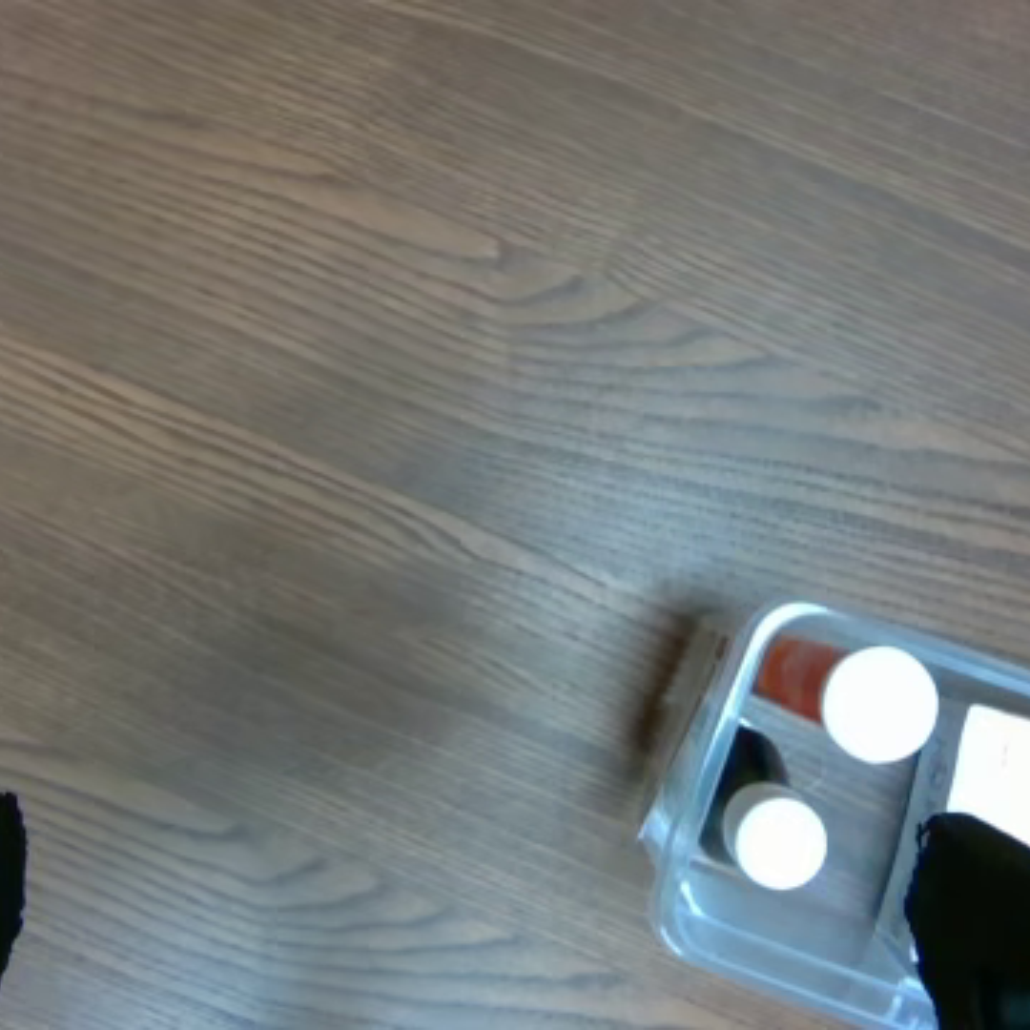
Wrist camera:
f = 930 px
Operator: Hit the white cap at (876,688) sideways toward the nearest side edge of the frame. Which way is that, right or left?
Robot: right
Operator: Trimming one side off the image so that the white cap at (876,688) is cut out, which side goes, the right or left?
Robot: right
